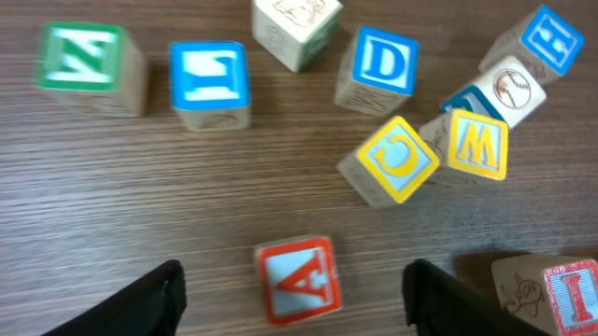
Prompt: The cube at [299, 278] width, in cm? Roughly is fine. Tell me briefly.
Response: Side to side, the width of the cube at [299, 278] is about 3cm.

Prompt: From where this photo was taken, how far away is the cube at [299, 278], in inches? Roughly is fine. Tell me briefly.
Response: From the lens, the cube at [299, 278] is about 5in away.

